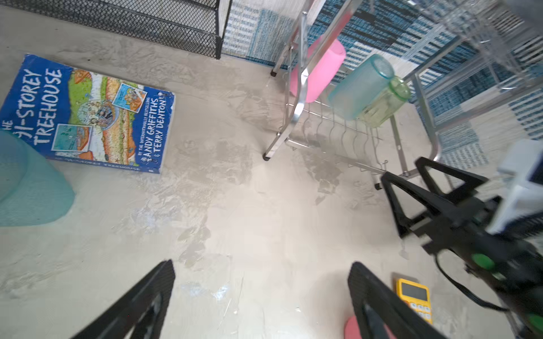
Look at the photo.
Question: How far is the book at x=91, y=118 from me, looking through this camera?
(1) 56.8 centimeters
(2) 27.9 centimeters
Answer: (2) 27.9 centimeters

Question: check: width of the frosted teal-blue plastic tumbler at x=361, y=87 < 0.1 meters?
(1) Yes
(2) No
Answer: (1) Yes

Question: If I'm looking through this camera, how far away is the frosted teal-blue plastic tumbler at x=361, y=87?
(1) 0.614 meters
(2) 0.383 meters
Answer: (2) 0.383 meters

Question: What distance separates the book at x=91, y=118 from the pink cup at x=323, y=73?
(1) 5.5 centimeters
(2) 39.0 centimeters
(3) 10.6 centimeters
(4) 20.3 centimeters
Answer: (2) 39.0 centimeters

